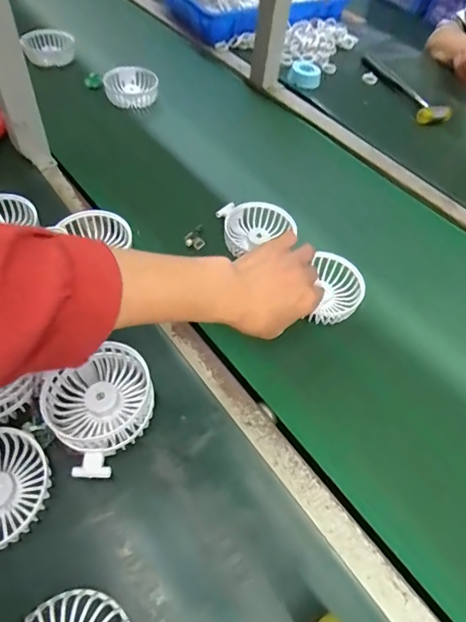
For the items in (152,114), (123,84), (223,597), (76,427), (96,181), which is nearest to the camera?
(223,597)

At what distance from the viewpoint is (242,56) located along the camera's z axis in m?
0.837

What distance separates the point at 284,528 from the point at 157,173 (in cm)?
102.1

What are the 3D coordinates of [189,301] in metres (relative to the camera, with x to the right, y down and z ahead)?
(-0.032, -0.007, 0.312)

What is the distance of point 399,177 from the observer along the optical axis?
650mm

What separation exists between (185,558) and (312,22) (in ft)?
3.195

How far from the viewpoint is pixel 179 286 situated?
0.993ft

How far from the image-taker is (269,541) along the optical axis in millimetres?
343

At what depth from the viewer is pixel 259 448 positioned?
392mm

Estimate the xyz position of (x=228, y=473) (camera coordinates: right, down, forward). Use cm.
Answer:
(-0.4, 14.0, 37.1)

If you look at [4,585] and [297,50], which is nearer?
[4,585]

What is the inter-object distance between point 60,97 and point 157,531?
0.707 meters

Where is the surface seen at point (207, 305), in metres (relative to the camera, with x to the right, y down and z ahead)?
(-0.020, -0.005, 0.319)

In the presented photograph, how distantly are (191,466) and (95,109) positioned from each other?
28.17 inches

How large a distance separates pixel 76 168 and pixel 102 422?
848 mm

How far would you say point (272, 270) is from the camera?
0.375m

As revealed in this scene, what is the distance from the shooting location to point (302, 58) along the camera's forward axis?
31.91 inches

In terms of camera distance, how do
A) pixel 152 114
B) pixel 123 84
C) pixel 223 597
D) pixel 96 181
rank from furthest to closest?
pixel 96 181 > pixel 152 114 > pixel 123 84 > pixel 223 597

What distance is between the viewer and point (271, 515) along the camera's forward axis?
35.1 centimetres

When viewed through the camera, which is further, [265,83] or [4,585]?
[265,83]

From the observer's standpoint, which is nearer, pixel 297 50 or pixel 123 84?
pixel 123 84

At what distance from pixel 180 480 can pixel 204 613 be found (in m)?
0.095

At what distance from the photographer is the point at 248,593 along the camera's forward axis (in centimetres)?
32.9
